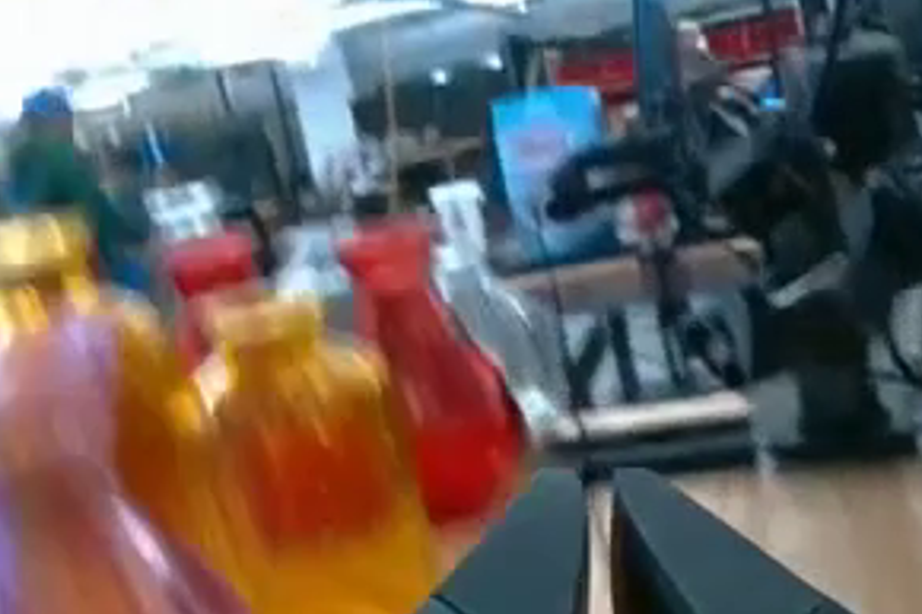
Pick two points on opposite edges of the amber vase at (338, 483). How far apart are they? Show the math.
True span ≈ 4.2 cm
Endpoints: (250, 506), (410, 466)
Span in the image = √((410 − 250)² + (506 − 466)²) = 165 px
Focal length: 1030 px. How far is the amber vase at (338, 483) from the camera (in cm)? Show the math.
Depth = focal length × true span / span in the image = 1030 × 4.2 / 165 = 26.2 cm
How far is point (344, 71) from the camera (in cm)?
499.1
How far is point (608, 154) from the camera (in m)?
1.862
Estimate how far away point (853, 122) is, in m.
0.587
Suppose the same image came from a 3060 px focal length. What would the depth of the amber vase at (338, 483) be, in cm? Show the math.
Depth = focal length × true span / span in the image = 3060 × 4.2 / 165 = 77.9 cm
